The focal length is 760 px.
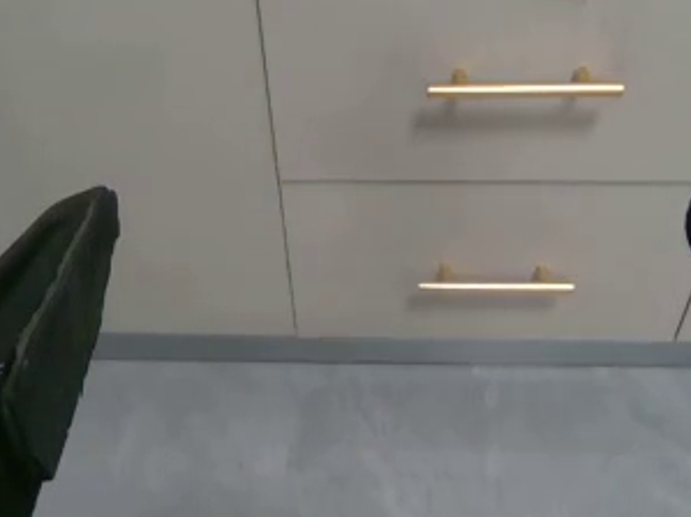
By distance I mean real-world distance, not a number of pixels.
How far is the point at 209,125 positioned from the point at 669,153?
0.408 m

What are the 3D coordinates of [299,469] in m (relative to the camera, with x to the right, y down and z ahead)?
(-0.050, 0.227, 0.827)

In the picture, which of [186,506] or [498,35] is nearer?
[498,35]

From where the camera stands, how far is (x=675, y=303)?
80.5 centimetres

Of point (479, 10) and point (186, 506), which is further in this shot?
point (186, 506)

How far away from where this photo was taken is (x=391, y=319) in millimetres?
844

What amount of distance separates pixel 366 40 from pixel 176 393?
48.5 cm

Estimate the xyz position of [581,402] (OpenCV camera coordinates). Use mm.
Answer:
(268, 163, 863)

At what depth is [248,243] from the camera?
765 mm

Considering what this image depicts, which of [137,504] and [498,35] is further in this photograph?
[137,504]

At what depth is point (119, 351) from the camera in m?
0.904

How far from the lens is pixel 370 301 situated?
821mm

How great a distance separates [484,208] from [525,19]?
7.77 inches

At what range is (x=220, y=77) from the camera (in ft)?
2.061

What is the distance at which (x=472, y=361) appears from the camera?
2.980 feet

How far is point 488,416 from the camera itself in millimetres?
858

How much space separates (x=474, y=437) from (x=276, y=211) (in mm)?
341

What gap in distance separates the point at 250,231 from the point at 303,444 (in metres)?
0.252

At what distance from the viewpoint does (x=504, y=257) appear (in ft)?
2.503

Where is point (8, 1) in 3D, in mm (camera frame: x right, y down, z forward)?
(-265, -203, 586)

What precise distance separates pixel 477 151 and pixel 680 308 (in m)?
0.317
